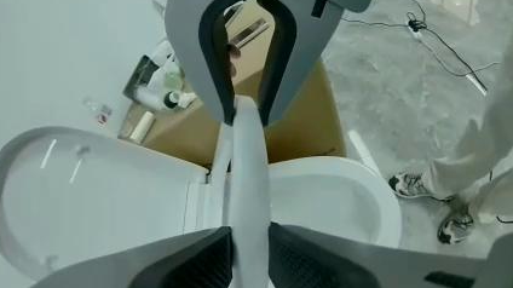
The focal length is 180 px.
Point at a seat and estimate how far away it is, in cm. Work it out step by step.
Pixel: (246, 180)
Endpoints: (228, 221), (269, 224)
Size in the image = √((269 − 228)² + (224 − 221)²) = 41 px
Physical size ≈ 2.6 cm
Depth = focal length × physical size ÷ size in the image = 180 × 2.6 ÷ 41 = 11.4 cm
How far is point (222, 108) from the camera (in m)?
0.129
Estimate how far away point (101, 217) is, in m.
0.330
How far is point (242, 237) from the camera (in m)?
0.103
